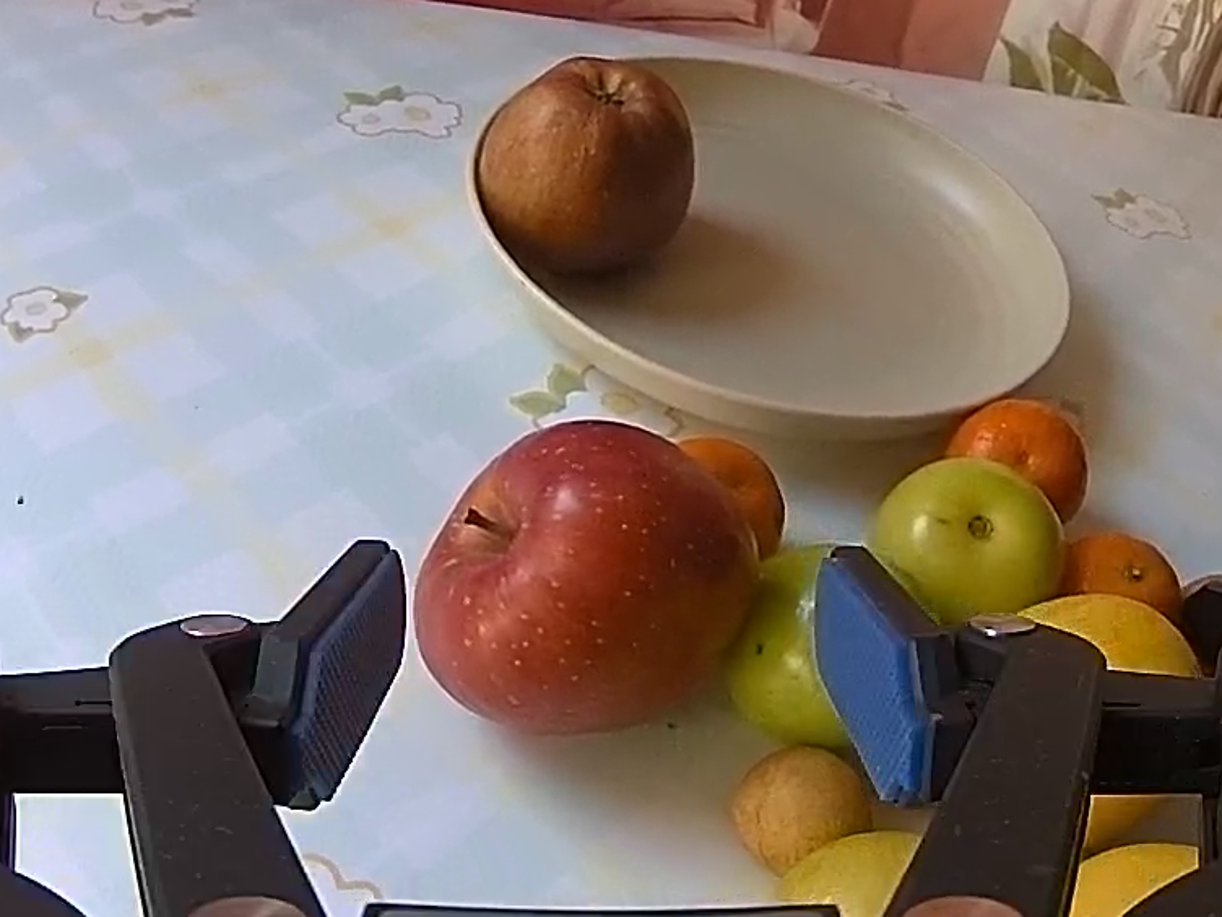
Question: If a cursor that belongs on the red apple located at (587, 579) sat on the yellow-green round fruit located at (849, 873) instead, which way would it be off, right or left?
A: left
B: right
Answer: B

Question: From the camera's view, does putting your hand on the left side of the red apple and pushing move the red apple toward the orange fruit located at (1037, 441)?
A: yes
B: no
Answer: A

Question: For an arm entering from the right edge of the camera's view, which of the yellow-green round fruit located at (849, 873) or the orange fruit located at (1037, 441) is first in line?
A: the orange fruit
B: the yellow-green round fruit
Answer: A

